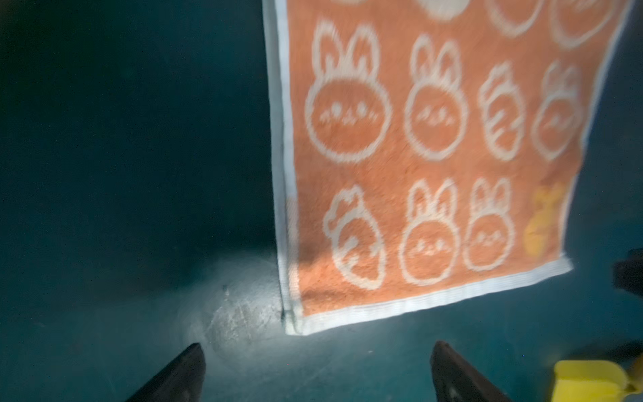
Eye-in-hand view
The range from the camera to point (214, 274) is 0.124 meters.
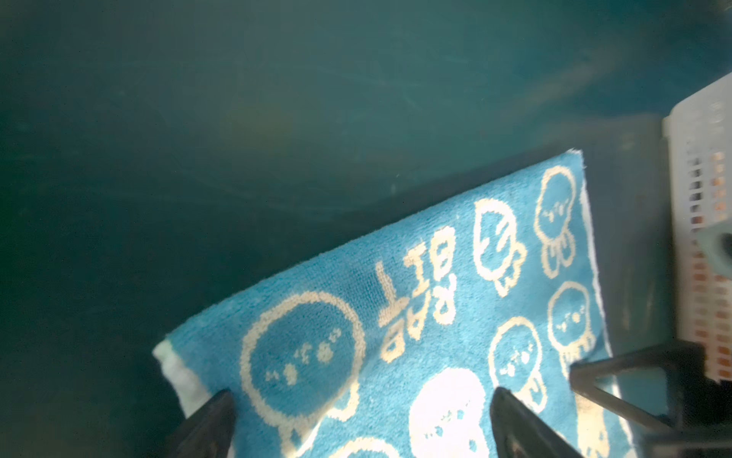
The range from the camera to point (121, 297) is 0.086 meters.
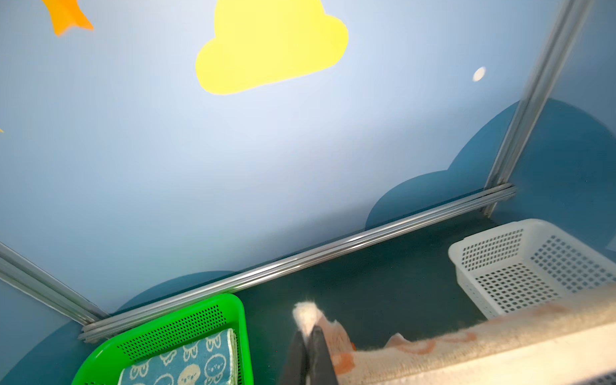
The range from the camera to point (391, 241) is 0.666 meters.
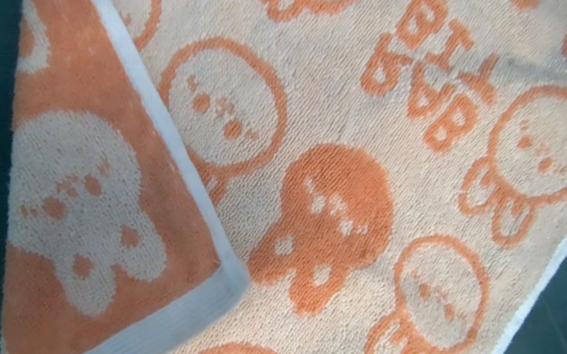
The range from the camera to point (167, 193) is 0.142 meters.
